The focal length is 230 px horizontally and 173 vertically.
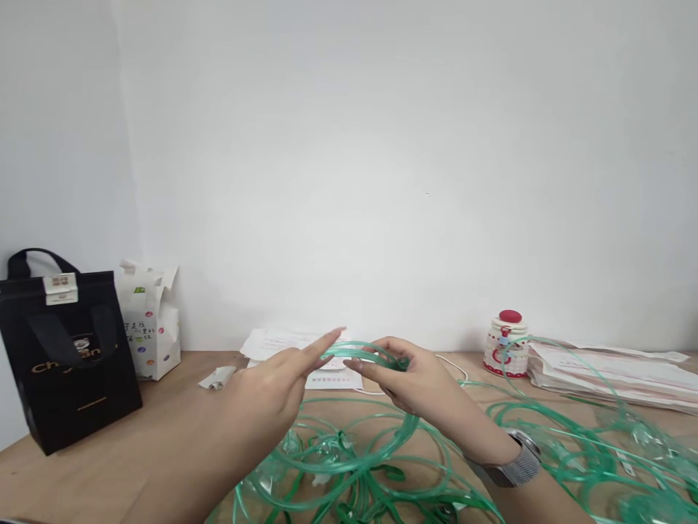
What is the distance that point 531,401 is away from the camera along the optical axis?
1.470 feet

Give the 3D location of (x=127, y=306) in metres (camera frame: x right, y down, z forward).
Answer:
(-0.467, 0.124, 0.445)

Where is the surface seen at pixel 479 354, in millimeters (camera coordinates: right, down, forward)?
(343, 326, 638)

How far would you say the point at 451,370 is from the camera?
0.543 meters

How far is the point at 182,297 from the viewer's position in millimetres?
565

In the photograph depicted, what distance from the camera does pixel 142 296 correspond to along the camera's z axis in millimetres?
455

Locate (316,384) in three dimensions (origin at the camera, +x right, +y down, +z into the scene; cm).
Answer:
(-6.7, 32.6, 45.7)

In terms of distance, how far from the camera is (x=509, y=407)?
1.405 ft

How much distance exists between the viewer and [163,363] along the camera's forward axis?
46.2cm

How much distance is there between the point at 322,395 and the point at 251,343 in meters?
0.203

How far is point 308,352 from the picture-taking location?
0.192 metres

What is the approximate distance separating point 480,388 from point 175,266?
0.779 metres

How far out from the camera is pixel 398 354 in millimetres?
233

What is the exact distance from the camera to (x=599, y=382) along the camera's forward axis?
461mm

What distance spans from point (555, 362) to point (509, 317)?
0.429 ft
